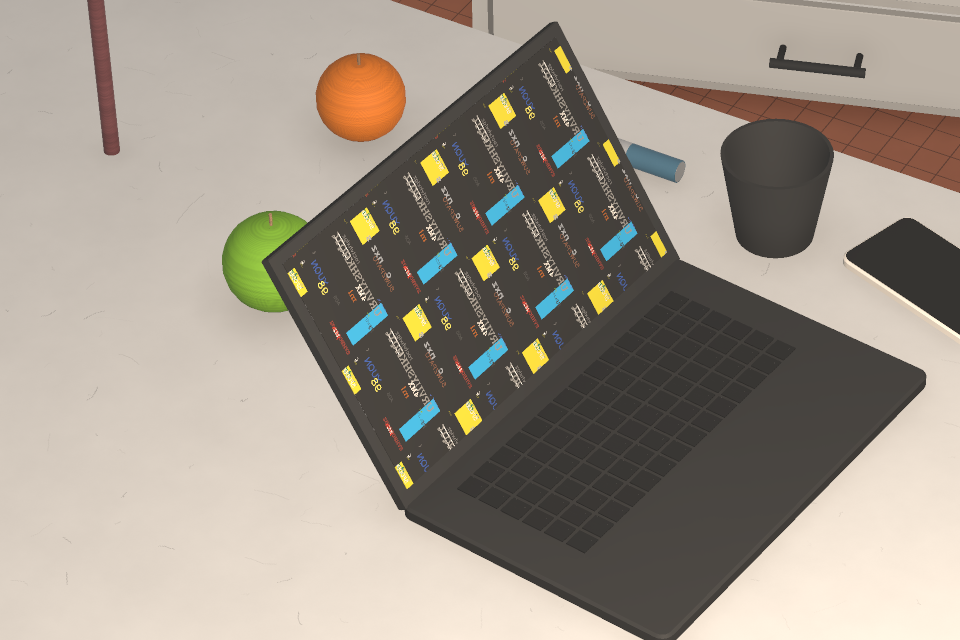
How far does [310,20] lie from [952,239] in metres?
0.58

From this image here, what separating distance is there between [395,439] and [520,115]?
10.65 inches

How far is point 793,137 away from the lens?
3.00m

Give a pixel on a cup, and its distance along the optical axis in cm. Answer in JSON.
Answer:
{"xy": [776, 184], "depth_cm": 302.8}

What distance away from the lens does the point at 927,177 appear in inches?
168.86

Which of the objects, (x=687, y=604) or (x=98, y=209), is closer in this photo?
(x=687, y=604)

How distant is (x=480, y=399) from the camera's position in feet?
9.31

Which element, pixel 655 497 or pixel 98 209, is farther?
pixel 98 209

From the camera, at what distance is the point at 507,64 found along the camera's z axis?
9.468 feet

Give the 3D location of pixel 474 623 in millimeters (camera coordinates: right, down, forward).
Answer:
(-4, 208, 2714)

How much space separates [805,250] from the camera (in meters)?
3.00

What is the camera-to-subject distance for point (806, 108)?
172.66 inches

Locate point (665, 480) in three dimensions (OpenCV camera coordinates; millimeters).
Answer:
(131, 113, 2799)

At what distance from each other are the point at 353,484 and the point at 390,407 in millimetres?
73

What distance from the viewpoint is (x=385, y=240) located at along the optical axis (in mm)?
2794

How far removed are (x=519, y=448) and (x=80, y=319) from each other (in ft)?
1.20

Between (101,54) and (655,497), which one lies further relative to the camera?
(101,54)

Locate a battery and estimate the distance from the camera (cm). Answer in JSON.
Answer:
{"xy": [654, 162], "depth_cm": 306.4}

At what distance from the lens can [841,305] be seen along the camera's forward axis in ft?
9.70
